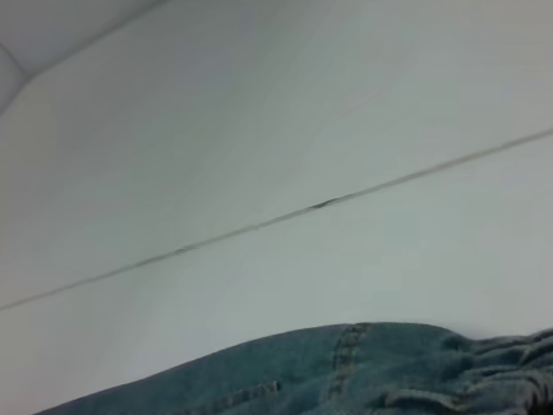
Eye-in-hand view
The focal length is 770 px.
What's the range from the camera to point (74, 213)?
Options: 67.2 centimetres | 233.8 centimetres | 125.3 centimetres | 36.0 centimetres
67.2 centimetres
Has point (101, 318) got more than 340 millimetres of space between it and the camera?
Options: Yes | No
Yes
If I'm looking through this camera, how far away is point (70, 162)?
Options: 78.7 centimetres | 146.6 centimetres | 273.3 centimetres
78.7 centimetres
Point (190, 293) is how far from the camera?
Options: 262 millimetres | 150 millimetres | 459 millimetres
459 millimetres
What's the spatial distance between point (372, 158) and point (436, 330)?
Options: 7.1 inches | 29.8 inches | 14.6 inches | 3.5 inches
7.1 inches
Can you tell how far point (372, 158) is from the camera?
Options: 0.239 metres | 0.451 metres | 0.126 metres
0.451 metres
